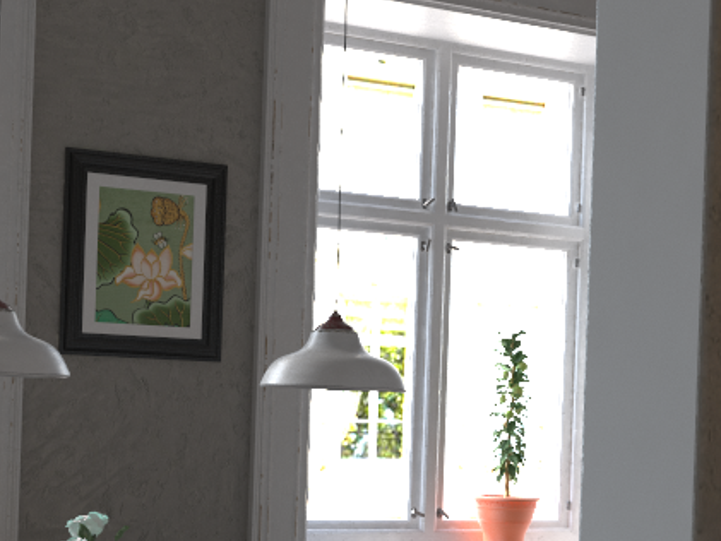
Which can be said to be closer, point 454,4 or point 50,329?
point 50,329

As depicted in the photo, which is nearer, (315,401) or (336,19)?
(336,19)

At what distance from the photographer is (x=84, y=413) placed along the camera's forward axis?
4.55 meters

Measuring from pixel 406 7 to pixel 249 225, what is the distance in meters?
0.97

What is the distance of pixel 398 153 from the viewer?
31.8 ft

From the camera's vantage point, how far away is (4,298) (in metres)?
4.43

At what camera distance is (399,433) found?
955 cm

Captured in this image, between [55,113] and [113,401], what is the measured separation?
2.87 feet

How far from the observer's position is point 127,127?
15.3 feet

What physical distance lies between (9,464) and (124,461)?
0.36 m

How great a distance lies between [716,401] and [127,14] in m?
3.62

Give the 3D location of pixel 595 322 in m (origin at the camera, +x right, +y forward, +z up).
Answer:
(0.23, 1.49, -0.05)

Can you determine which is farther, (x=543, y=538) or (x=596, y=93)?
(x=543, y=538)

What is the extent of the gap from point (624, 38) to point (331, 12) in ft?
12.8

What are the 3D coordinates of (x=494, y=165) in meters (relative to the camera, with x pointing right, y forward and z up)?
(0.87, 10.01, 0.68)

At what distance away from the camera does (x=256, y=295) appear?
4832 millimetres

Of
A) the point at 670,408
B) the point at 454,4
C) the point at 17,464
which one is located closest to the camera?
the point at 670,408

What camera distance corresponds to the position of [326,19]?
541cm

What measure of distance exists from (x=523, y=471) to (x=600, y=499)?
862 cm

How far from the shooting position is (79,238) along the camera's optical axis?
457cm

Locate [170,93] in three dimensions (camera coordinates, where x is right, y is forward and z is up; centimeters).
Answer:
(-59, 475, 54)

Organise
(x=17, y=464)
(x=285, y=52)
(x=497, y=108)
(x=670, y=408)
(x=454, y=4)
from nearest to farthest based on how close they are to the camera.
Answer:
(x=670, y=408), (x=17, y=464), (x=285, y=52), (x=454, y=4), (x=497, y=108)

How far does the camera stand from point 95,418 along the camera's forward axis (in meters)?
4.56
